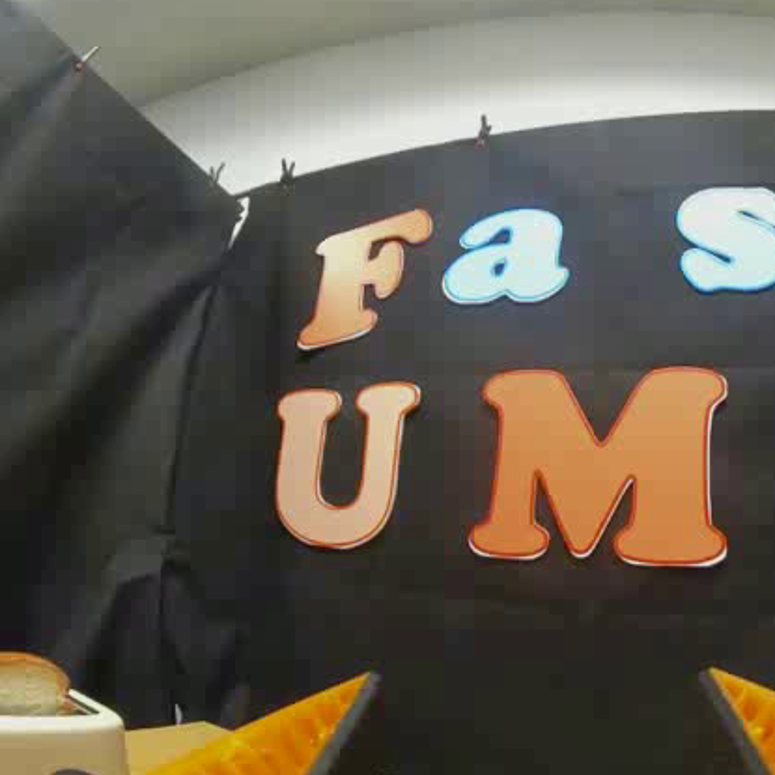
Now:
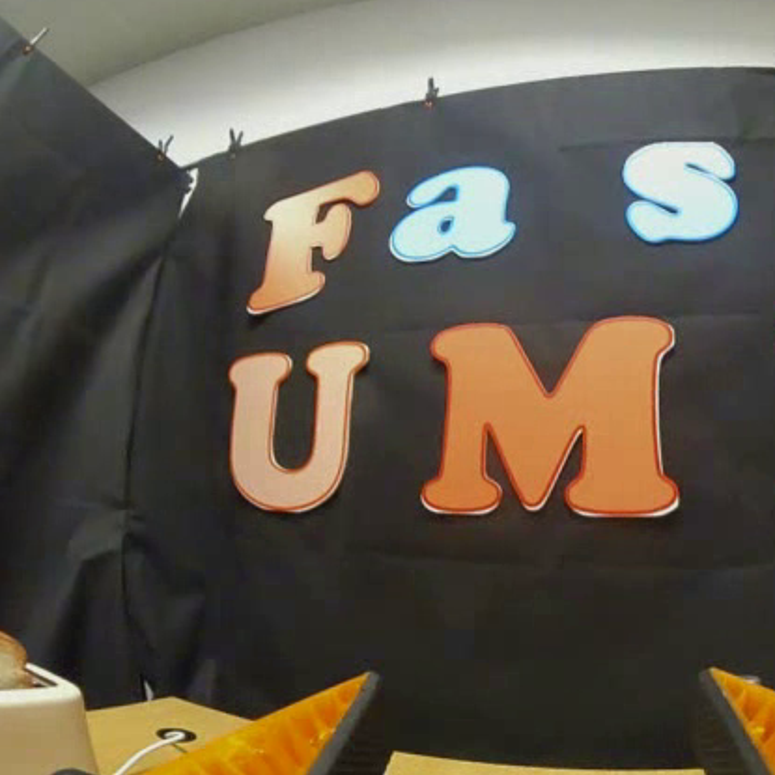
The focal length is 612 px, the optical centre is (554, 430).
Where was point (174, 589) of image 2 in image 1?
[211, 615]
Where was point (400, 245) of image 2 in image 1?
[453, 286]
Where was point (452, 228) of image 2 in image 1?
[506, 271]
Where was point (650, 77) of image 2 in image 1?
[704, 119]
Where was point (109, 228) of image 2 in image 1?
[159, 254]
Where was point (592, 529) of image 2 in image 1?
[639, 577]
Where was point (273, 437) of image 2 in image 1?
[320, 474]
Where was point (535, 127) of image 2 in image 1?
[589, 170]
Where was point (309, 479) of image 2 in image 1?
[355, 516]
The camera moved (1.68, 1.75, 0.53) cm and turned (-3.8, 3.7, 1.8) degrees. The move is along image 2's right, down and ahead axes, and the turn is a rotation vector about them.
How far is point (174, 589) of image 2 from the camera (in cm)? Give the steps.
Same point in image 1: (211, 615)
Lens distortion: too large to triangulate
Estimated depth ~ 102.5 cm
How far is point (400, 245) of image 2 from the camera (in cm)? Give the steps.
Same point in image 1: (453, 286)
Lens distortion: too large to triangulate
Estimated depth ~ 103.2 cm
